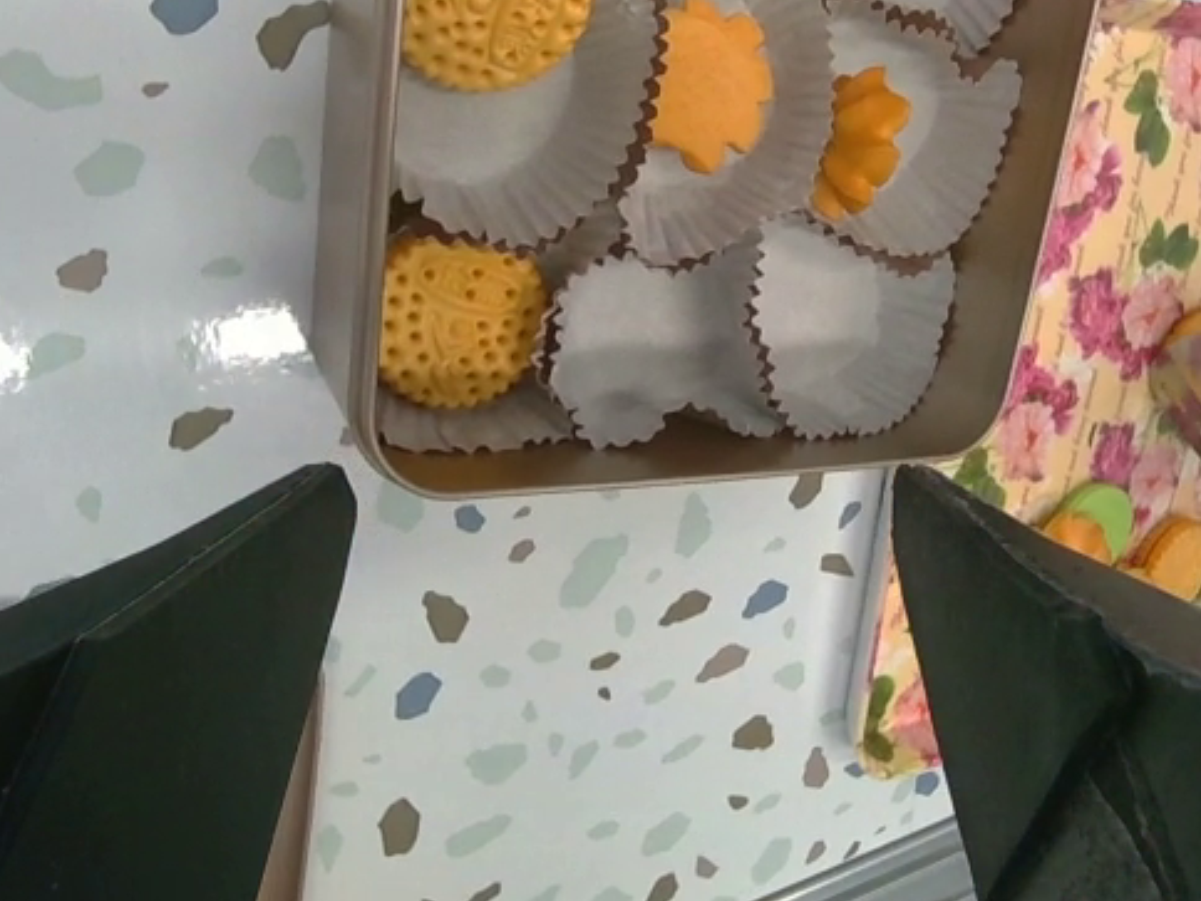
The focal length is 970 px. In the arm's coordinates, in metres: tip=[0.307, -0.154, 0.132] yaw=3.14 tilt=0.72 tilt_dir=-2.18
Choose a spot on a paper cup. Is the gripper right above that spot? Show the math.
Paper cup: at (849, 328)
Spot straight below the gripper: (440, 318)
Gap right in the picture: about 0.136 m
Gap up in the picture: about -0.021 m
Picture right, in the arm's axes = (cos(yaw), sin(yaw)) = (cos(3.14), sin(3.14)) = (-1.000, 0.002)
Picture up, in the arm's axes = (-sin(yaw), cos(yaw)) = (-0.002, -1.000)
Move = gap right * picture right + gap up * picture up = 0.136 * (-1.000, 0.002) + (-0.021) * (-0.002, -1.000) = (-0.136, 0.021) m
Goal = tip + move = (0.307, -0.154) + (-0.136, 0.021) = (0.171, -0.133) m
Length of the move = sqrt((-0.136)^2 + 0.021^2) = 0.138 m
Lined up (within 0.02 m)? 0.138 >= 0.02, so no
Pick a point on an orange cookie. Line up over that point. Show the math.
Orange cookie: at (713, 103)
Spot straight below the gripper: (440, 318)
Gap right in the picture: about 0.074 m
Gap up in the picture: about 0.052 m
Picture right, in the arm's axes = (cos(yaw), sin(yaw)) = (cos(3.14), sin(3.14)) = (-1.000, 0.002)
Picture up, in the arm's axes = (-sin(yaw), cos(yaw)) = (-0.002, -1.000)
Move = gap right * picture right + gap up * picture up = 0.074 * (-1.000, 0.002) + 0.052 * (-0.002, -1.000) = (-0.074, -0.052) m
Goal = tip + move = (0.307, -0.154) + (-0.074, -0.052) = (0.233, -0.206) m
Length of the move = sqrt((-0.074)^2 + (-0.052)^2) = 0.090 m
Lined up before moving (within 0.02 m)? 0.090 >= 0.02, so no
